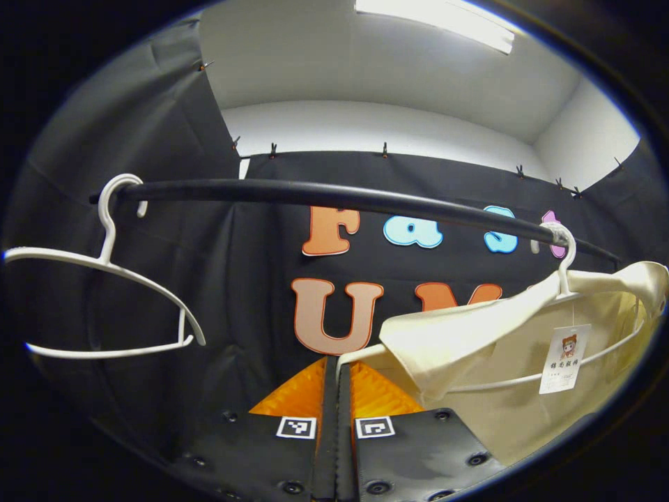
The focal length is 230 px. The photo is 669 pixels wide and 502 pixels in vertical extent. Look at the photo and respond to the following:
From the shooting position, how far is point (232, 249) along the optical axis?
2.473 ft

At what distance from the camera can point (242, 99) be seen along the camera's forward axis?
165.1cm

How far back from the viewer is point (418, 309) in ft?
2.127

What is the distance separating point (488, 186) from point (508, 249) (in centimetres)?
38.2

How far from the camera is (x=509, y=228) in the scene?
0.152 metres

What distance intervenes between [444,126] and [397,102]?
1.816 feet

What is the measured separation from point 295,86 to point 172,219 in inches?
77.81

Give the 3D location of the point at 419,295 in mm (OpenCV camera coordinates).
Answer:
(273, 163, 664)

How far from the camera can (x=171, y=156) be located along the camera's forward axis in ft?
1.365

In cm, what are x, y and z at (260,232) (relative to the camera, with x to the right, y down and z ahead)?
(-27.9, -8.0, 81.2)

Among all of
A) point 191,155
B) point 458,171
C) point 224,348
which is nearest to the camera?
point 191,155

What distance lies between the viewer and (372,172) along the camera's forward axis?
0.931 m

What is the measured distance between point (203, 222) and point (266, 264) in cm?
28.7

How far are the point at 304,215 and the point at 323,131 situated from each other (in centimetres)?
111.0

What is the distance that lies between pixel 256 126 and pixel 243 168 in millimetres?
971

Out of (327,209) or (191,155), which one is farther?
(327,209)

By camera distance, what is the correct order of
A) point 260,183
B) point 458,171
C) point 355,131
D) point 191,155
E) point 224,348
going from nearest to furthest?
point 260,183 → point 191,155 → point 224,348 → point 458,171 → point 355,131

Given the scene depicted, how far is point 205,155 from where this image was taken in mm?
597

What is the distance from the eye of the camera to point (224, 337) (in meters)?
0.660

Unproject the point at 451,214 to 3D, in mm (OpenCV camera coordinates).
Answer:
(86, -31, 146)

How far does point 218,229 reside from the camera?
72.7 cm

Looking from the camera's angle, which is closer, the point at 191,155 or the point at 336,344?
the point at 191,155

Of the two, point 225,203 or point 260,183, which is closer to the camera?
point 260,183
